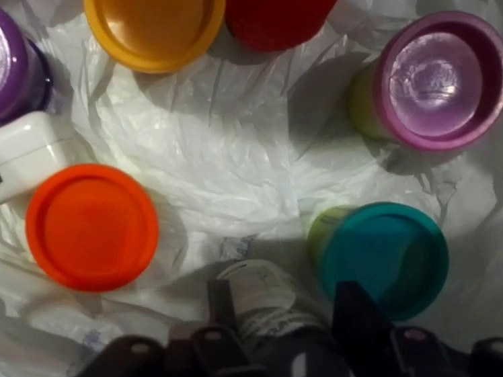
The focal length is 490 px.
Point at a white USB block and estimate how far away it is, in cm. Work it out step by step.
Location: (3, 162)
Endpoints: (1, 127), (29, 191)
Apparent size = √((29 - 1)² + (191 - 127)²) = 70 px
Real size ≈ 2.6 cm
Distance from the camera = focal length · real size / apparent size = 490 · 2.6 / 70 = 18.2 cm
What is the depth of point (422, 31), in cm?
18.4
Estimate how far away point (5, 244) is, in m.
0.231
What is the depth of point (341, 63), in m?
0.230
